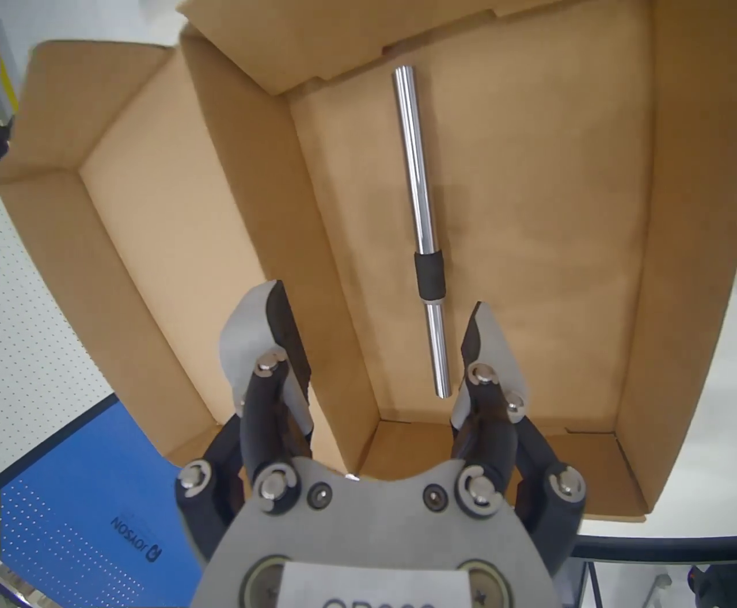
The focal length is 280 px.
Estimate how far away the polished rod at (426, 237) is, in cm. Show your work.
Actual span ≈ 21.7 cm
Edges: (406, 66), (445, 398)
Span in pixels = √((445 - 406)² + (398 - 66)²) = 334 px
Distance from the camera = focal length × actual span / span in pixels = 280 × 21.7 / 334 = 18.2 cm
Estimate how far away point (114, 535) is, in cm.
76.7
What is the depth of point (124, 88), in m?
0.146
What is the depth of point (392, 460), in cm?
22.2
